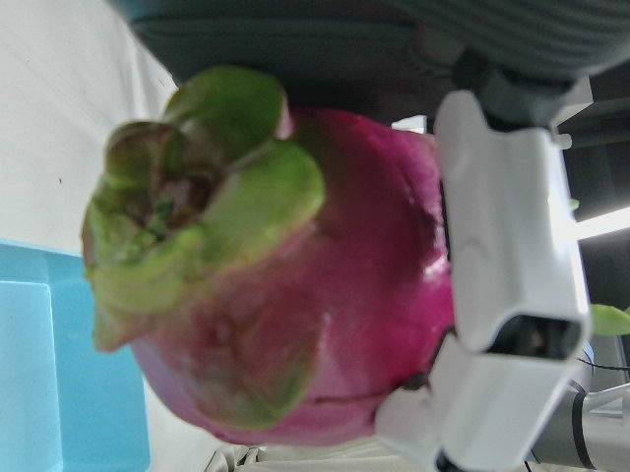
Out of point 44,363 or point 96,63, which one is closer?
point 44,363

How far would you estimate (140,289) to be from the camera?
3.30 inches

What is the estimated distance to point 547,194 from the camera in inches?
2.92

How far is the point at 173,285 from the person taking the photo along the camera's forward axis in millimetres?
83

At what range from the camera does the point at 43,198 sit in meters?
0.570

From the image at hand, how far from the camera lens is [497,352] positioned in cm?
7.5

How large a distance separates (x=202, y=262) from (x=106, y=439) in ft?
1.757

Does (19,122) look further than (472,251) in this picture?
Yes

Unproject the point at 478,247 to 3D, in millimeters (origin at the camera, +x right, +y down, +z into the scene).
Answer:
(27, 2, 76)

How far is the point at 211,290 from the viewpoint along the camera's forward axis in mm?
84

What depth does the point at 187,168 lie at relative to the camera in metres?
0.087

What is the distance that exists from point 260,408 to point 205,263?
0.030m

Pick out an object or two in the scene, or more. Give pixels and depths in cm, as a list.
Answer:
- pink dragon fruit (296, 296): 8.7 cm

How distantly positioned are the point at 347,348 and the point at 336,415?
0.016m

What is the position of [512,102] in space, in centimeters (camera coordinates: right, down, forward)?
(3.2, -2.2, 7.5)

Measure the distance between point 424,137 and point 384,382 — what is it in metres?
0.057

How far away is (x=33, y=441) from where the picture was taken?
467 mm

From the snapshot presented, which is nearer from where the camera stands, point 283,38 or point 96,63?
point 283,38
